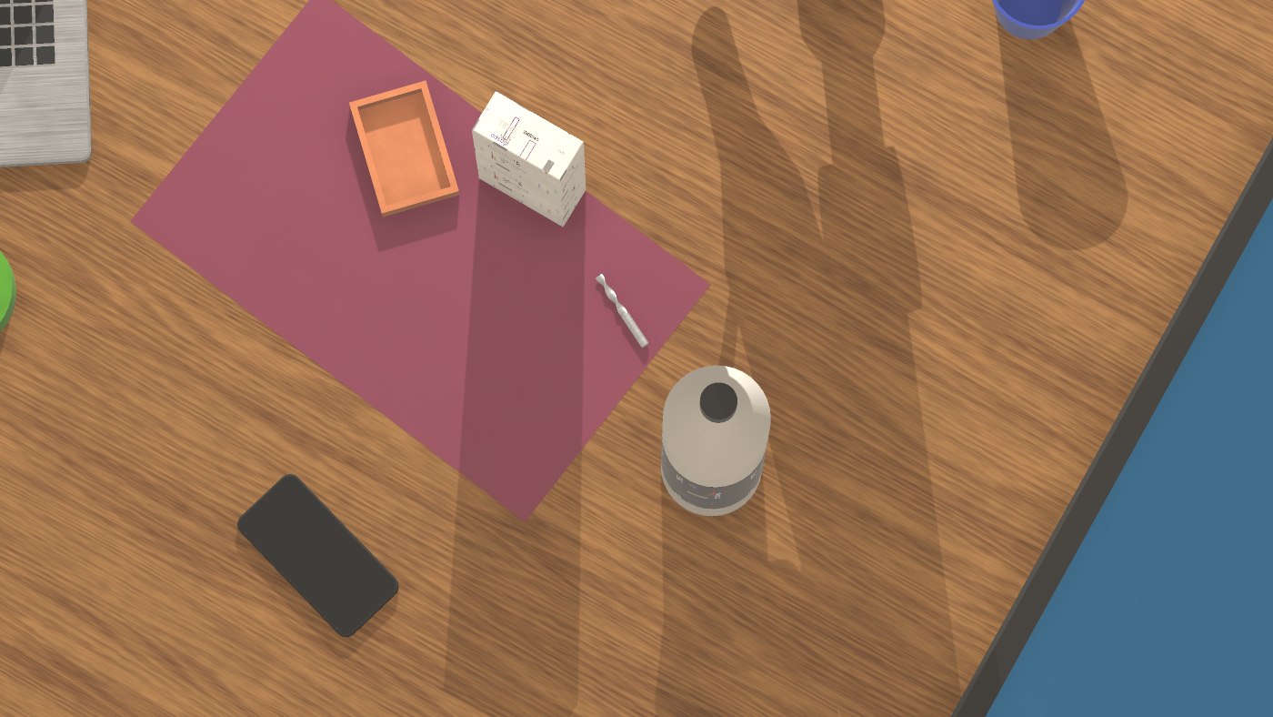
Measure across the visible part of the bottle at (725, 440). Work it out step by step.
Actual size: about 8.5 cm
Opposite edges: (662, 437), (767, 443)
Size in pixels = sqrt((767 - 662)^2 + (443 - 437)^2) = 105 px
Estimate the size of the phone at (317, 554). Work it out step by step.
Actual size: about 14.1 cm
Opposite edges: (262, 497), (374, 613)
Size in pixels = sqrt((374 - 262)^2 + (613 - 497)^2) = 161 px
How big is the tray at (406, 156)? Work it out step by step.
Actual size: about 10.8 cm
Opposite edges: (387, 91), (421, 205)
Size in pixels = sqrt((421 - 387)^2 + (205 - 91)^2) = 119 px
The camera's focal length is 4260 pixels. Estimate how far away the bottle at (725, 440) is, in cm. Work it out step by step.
Distance from the camera = focal length * actual size / size in pixels = 4260 * 8.5 / 105 = 344.9 cm
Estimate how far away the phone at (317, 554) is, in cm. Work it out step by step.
Distance from the camera = focal length * actual size / size in pixels = 4260 * 14.1 / 161 = 373.1 cm
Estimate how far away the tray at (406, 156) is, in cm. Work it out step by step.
Distance from the camera = focal length * actual size / size in pixels = 4260 * 10.8 / 119 = 386.6 cm
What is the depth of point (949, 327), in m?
3.718
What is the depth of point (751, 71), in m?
3.761
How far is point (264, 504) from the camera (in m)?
3.679
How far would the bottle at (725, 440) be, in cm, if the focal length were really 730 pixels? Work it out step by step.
Distance from the camera = focal length * actual size / size in pixels = 730 * 8.5 / 105 = 59.1 cm
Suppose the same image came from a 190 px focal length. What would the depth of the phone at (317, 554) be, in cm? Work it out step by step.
Distance from the camera = focal length * actual size / size in pixels = 190 * 14.1 / 161 = 16.6 cm
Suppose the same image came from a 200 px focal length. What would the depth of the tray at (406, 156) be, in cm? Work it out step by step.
Distance from the camera = focal length * actual size / size in pixels = 200 * 10.8 / 119 = 18.2 cm
